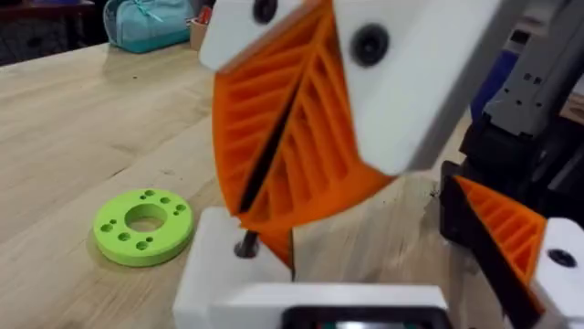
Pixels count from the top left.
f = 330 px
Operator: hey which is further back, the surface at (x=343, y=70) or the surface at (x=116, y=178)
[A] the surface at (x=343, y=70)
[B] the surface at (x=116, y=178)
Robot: B
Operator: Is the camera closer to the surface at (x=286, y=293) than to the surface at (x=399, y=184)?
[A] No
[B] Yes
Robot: B
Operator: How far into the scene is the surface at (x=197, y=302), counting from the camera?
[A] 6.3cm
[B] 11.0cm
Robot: B
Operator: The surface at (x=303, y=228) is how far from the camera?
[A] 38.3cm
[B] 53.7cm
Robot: A
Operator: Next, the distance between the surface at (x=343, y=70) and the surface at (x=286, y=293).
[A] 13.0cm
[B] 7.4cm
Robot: B
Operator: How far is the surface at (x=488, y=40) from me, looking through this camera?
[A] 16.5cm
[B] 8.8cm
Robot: B
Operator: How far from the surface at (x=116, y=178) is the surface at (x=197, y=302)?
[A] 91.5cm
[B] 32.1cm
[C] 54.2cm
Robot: B
